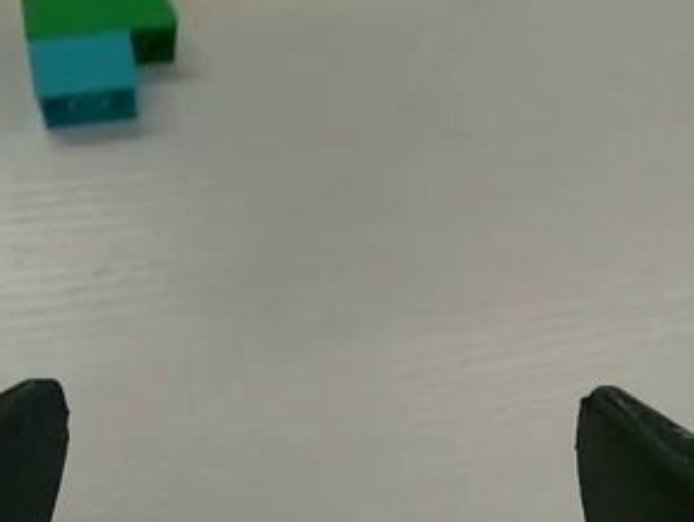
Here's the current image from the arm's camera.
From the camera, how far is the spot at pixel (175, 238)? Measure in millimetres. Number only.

322

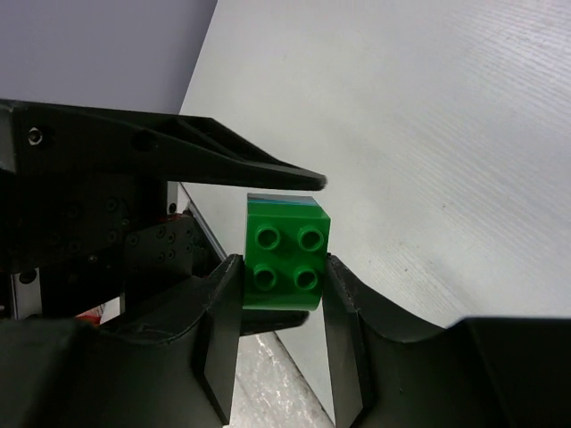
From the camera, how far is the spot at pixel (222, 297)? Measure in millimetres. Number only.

98

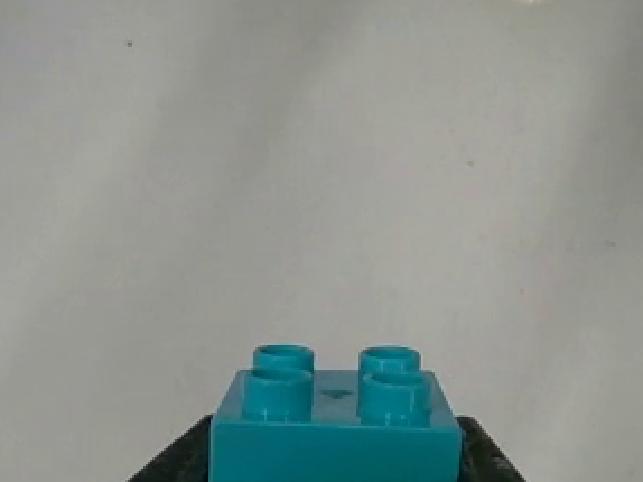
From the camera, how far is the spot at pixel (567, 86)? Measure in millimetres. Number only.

392

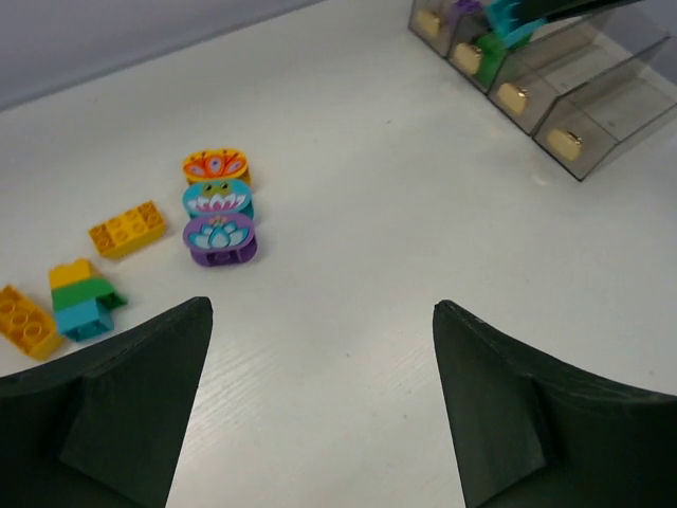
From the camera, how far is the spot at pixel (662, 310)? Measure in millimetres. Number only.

400

